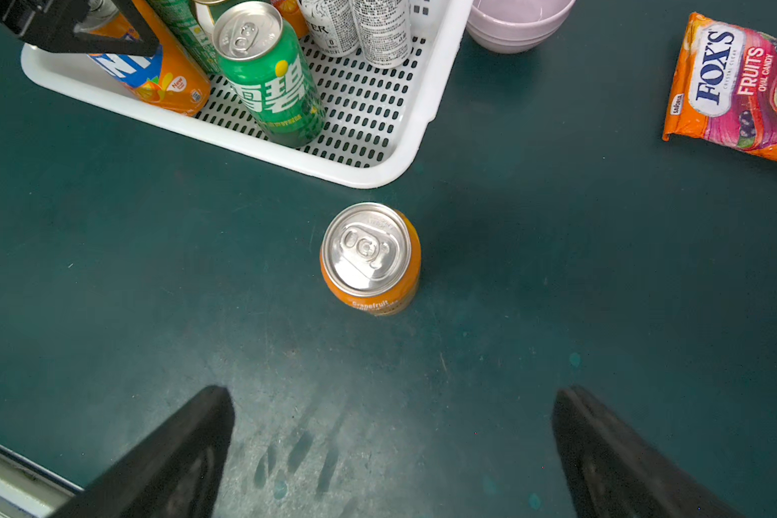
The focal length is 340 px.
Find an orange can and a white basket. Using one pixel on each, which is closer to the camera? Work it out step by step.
Orange can: at (371, 252), depth ≈ 20.6 cm
White basket: at (381, 104), depth ≈ 37.0 cm
Compare the depths: 20.6 < 37.0
Closer: orange can
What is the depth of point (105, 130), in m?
0.389
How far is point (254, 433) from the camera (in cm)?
28.6
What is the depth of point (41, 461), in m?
0.290
